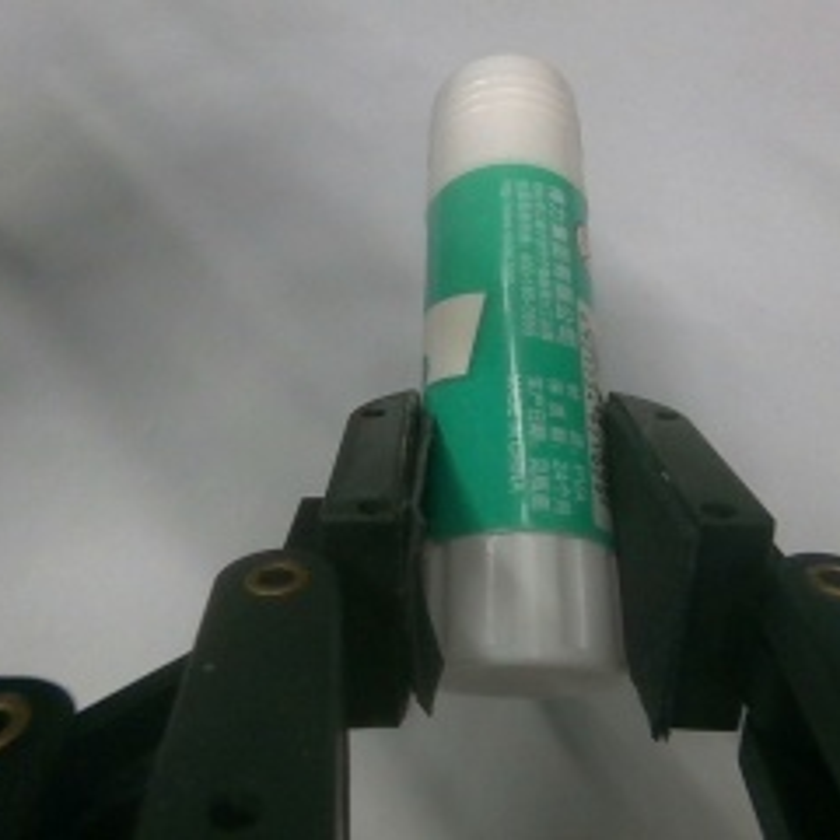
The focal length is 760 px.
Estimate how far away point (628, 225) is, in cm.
18.7
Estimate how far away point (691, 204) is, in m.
0.189
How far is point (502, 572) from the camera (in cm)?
7.4
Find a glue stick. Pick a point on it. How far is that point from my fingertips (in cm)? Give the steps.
Where the fingertips would meet: pixel (496, 464), depth ≈ 11.2 cm
Glue stick: pixel (523, 575), depth ≈ 7.3 cm
Ahead = object depth - fingertip depth = 7.3 - 11.2 = -3.9 cm
Right of the fingertips ≈ 0.0 cm
Down from the fingertips ≈ 0.9 cm
Distance = sqrt(ahead^2 + right^2 + down^2) = sqrt((-3.9)^2 + 0.0^2 + 0.9^2) = 4.0 cm
